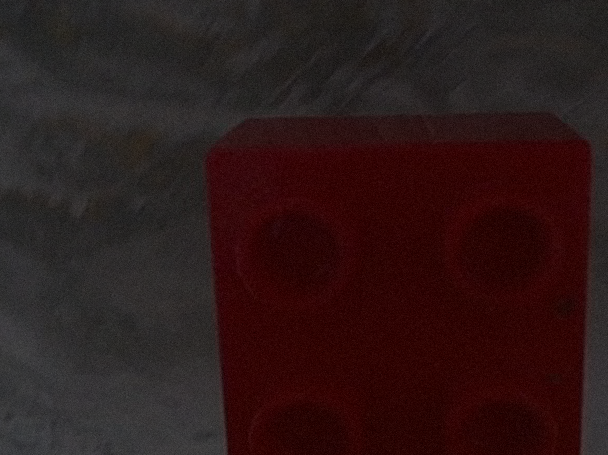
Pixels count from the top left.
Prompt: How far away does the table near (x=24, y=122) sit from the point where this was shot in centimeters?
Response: 12.2 centimetres.

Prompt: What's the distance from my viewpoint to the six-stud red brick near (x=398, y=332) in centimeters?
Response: 7.0 centimetres.

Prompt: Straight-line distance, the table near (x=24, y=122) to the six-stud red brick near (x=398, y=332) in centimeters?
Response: 7.5 centimetres.

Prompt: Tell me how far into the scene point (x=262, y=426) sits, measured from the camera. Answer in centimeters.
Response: 7.1 centimetres.

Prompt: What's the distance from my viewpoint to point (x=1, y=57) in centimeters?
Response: 12.0 centimetres.

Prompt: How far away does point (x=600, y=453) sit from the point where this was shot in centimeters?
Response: 12.5 centimetres.

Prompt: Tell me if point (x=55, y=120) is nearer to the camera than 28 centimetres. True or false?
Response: True.

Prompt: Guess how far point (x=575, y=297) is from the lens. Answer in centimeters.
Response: 6.7 centimetres.

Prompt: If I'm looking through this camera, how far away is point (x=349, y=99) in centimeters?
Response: 11.7 centimetres.

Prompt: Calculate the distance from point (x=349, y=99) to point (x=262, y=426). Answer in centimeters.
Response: 5.9 centimetres.

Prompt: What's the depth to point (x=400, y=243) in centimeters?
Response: 6.8 centimetres.

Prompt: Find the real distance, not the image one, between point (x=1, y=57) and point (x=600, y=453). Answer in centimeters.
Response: 10.8 centimetres.

